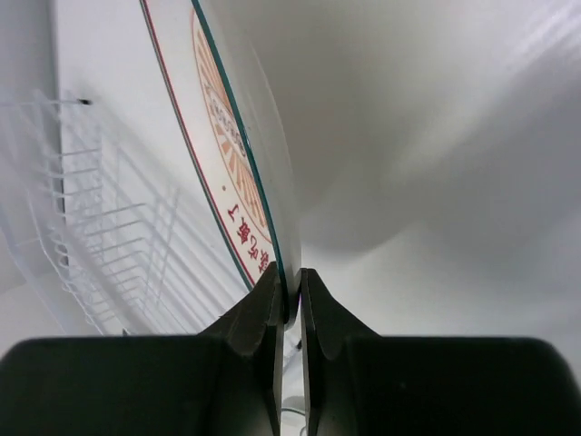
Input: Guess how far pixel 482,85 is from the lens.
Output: 144 mm
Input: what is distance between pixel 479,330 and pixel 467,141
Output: 106 mm
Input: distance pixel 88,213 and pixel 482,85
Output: 618 mm
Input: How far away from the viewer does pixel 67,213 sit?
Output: 663 mm
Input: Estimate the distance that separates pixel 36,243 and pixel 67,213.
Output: 220 mm
